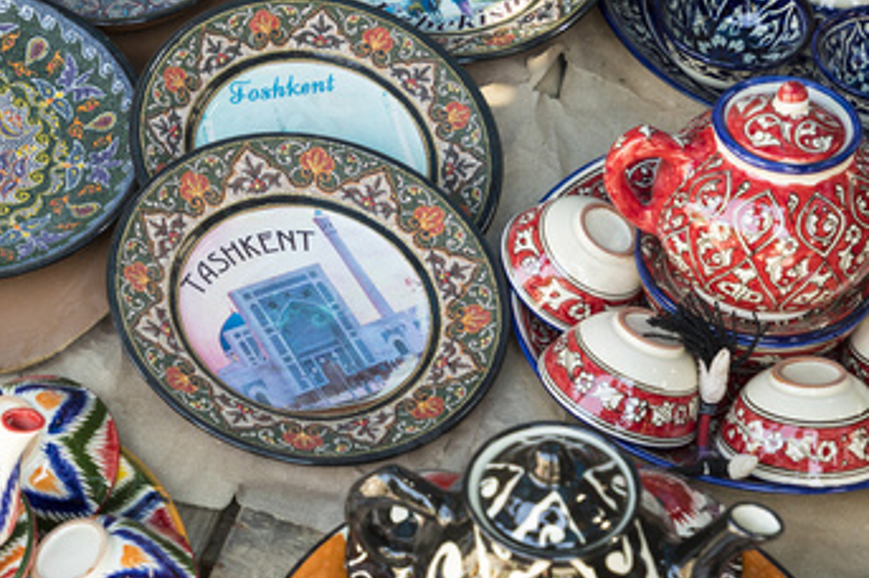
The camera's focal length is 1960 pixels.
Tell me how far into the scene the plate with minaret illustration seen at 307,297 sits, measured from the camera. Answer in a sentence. From the lens, the plate with minaret illustration seen at 307,297 is about 122.1 cm away.
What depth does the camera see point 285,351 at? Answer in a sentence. The range from the camera to point 285,351 is 119.4 cm.
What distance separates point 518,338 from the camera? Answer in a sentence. Relative to the camera, point 518,338 sits at a depth of 118.3 cm.
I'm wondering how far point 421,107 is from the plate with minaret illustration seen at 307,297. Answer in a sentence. Taking depth into account, the plate with minaret illustration seen at 307,297 and point 421,107 are 16.8 cm apart.
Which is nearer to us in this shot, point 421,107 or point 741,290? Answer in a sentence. Between point 421,107 and point 741,290, the one more in the foreground is point 741,290.
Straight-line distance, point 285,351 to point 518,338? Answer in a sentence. The real-world distance between point 285,351 and point 518,338 is approximately 14.1 cm.
